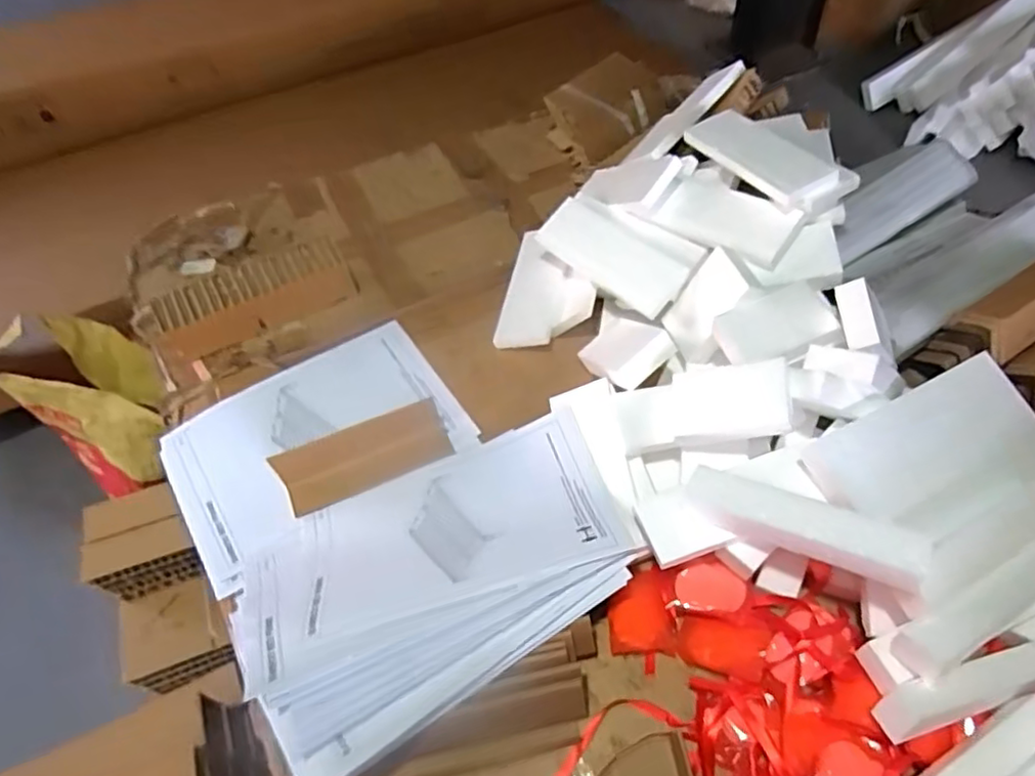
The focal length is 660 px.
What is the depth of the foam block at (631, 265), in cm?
78.4
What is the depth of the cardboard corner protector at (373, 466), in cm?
68.5
